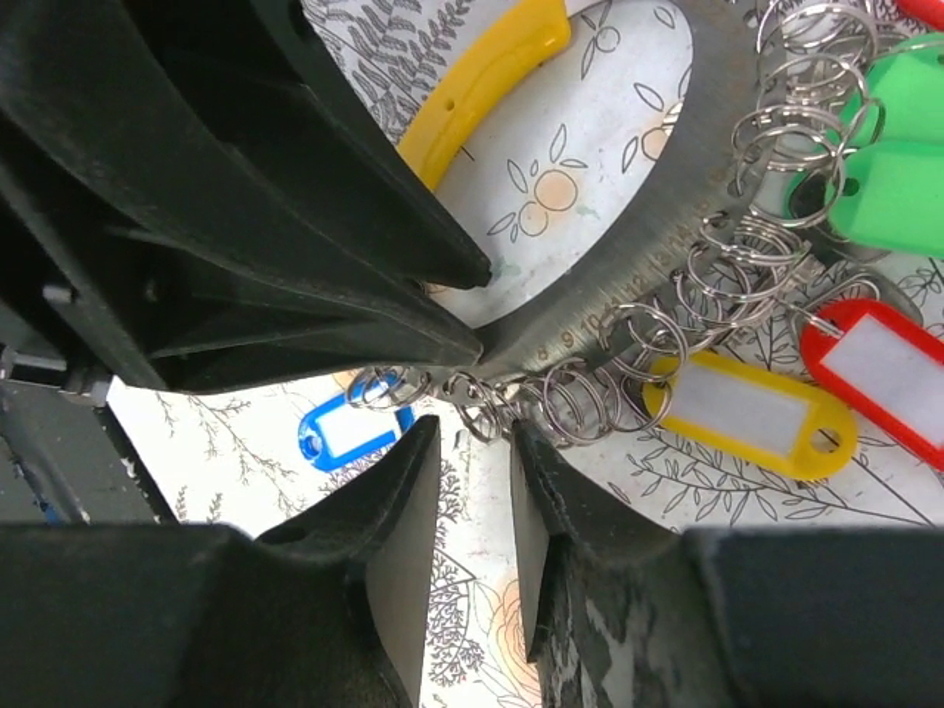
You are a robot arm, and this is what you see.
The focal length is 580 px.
Q: In pixel coordinates with the origin at the top-left and y increasing downward, which has the smaller y value: the green key at <890, 207> or the red tag at <882, 368>?
A: the green key
Q: Suppose a half-photo thumbnail must exclude the red tag at <882, 368>. Which half, left or right, should it show?
A: left
Q: Suppose someone pokes the red tag at <882, 368> so it slides left in the picture; does it go toward the centre or away from the centre of the frame?
A: toward the centre
